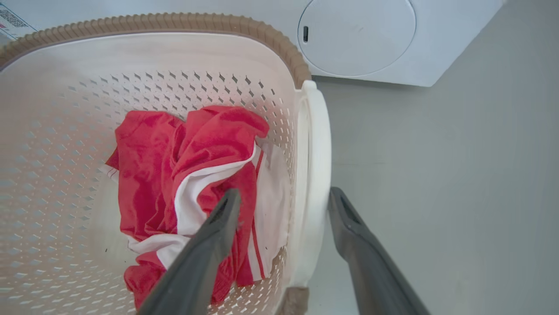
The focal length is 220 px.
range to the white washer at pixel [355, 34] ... 7.3 inches.
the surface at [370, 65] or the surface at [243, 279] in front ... The surface at [243, 279].
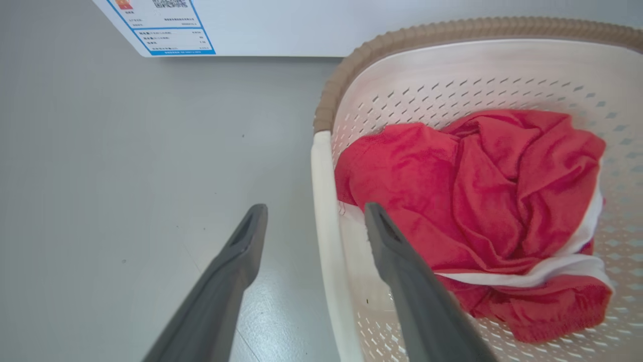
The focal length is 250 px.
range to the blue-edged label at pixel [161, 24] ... 8.7 inches.
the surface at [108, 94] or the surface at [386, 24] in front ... The surface at [386, 24].
